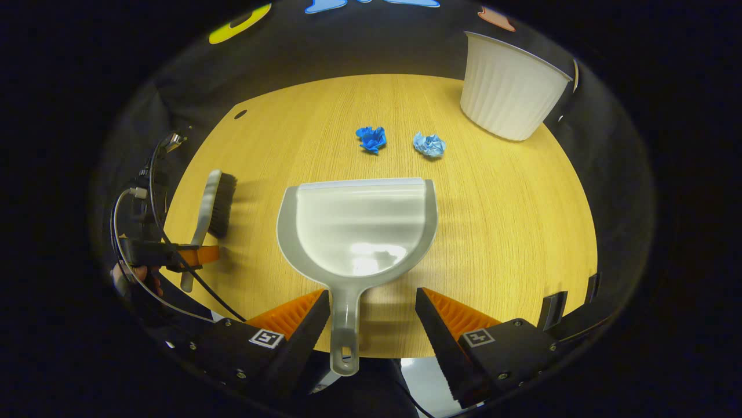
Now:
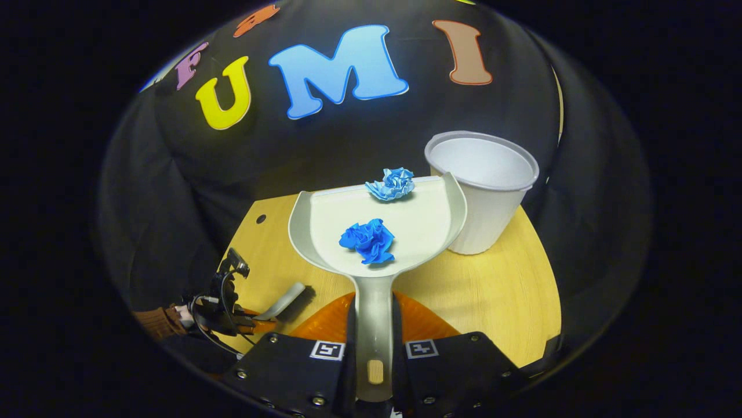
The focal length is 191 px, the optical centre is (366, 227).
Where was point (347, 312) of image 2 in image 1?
on the gripper
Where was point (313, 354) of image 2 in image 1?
on the gripper
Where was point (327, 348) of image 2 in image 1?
on the gripper
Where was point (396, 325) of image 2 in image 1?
on the gripper
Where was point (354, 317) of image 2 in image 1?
on the gripper
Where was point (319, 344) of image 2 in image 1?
on the gripper
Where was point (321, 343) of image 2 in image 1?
on the gripper
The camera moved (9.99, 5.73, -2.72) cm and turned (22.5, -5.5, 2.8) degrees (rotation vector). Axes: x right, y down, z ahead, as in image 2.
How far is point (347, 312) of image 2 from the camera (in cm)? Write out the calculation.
Match in image 1: it moves with the camera, so can't triangulate
Estimated depth: about 10.7 cm
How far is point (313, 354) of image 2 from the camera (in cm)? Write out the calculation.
Match in image 1: it moves with the camera, so can't triangulate
Estimated depth: about 6.0 cm
